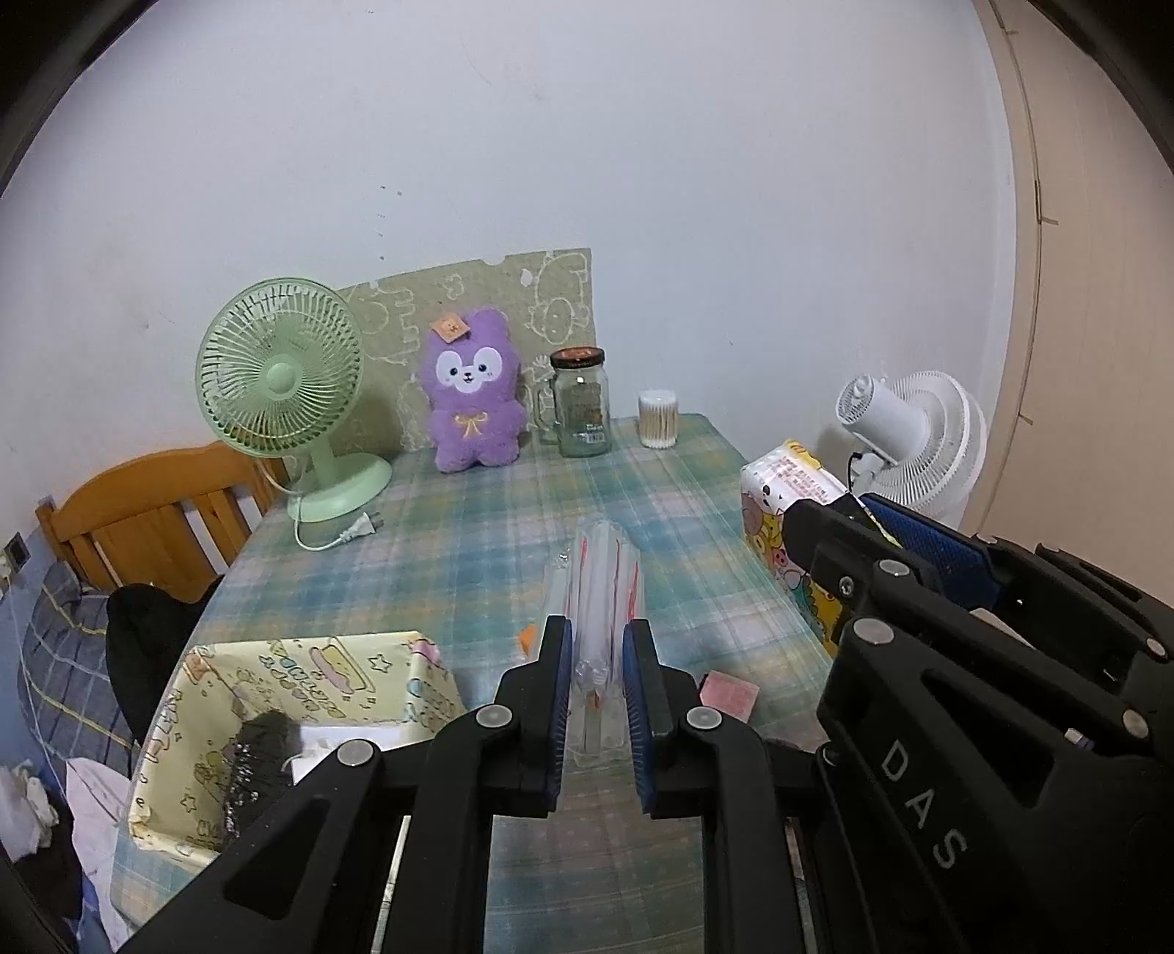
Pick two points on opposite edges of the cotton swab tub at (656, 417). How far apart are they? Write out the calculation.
Real size: about 8.3 cm
Opposite edges: (658, 390), (658, 449)
Size in the image = 449 - 390 = 59 px
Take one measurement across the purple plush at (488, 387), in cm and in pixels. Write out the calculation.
Real size: about 13.0 cm
Opposite edges: (428, 399), (521, 381)
Size in the image = sqrt((521 - 428)^2 + (399 - 381)^2) = 95 px
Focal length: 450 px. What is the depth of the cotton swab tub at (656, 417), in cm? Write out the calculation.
Distance from the camera = focal length * real size / size in the image = 450 * 8.3 / 59 = 63.3 cm
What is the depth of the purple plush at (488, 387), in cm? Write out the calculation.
Distance from the camera = focal length * real size / size in the image = 450 * 13.0 / 95 = 61.6 cm
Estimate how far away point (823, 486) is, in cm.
12.5
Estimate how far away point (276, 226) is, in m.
0.44
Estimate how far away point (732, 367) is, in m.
0.71
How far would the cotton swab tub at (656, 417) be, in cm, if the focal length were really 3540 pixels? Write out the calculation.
Distance from the camera = focal length * real size / size in the image = 3540 * 8.3 / 59 = 498.0 cm
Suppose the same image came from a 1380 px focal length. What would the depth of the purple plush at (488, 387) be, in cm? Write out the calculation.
Distance from the camera = focal length * real size / size in the image = 1380 * 13.0 / 95 = 188.8 cm
